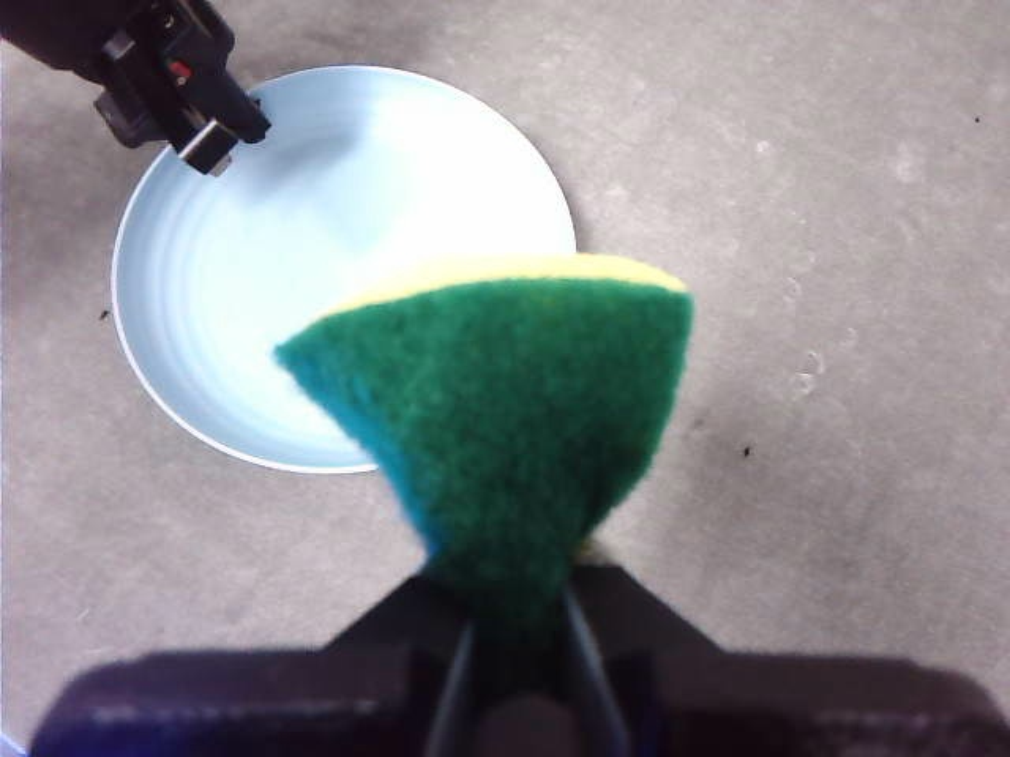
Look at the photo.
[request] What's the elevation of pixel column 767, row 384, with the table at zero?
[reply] 0 mm.
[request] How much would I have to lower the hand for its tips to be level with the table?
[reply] 172 mm.
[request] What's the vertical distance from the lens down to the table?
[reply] 306 mm.
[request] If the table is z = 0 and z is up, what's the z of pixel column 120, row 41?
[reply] 100 mm.
